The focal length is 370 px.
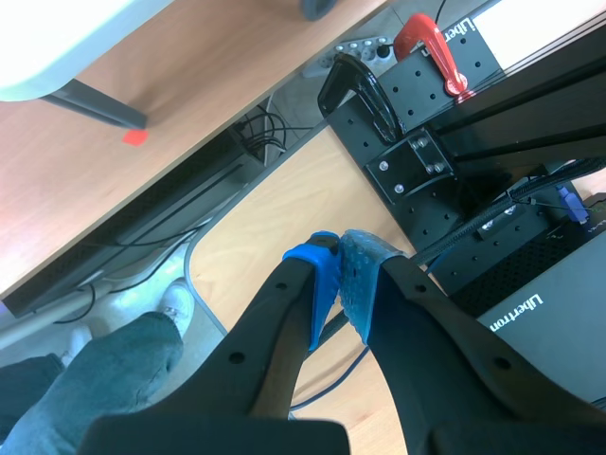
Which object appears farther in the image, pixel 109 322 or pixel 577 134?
pixel 109 322

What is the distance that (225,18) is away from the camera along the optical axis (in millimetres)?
409

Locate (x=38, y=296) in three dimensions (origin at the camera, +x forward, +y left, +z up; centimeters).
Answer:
(61.3, 44.6, -10.2)

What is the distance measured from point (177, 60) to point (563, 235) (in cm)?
46.3

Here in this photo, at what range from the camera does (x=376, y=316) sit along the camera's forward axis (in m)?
0.108

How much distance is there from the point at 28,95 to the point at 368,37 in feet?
3.578

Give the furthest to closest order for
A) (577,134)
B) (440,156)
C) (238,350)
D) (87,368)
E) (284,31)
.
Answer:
(87,368) > (284,31) > (440,156) > (577,134) > (238,350)

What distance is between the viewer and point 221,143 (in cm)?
58.4

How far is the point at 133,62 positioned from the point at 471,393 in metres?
0.468

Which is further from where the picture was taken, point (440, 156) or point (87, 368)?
point (87, 368)

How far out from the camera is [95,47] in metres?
0.219

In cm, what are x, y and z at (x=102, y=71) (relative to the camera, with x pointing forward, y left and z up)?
(41.3, 22.8, 18.3)

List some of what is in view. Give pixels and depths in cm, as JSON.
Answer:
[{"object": "red clamp", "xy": [431, 48], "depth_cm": 39.4}, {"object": "floor", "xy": [203, 330], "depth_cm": 119.9}]

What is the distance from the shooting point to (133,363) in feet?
2.941

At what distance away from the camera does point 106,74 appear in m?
0.414

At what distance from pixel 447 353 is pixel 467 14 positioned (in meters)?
0.450

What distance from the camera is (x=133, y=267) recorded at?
1.177 meters

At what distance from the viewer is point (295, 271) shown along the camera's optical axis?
0.101m
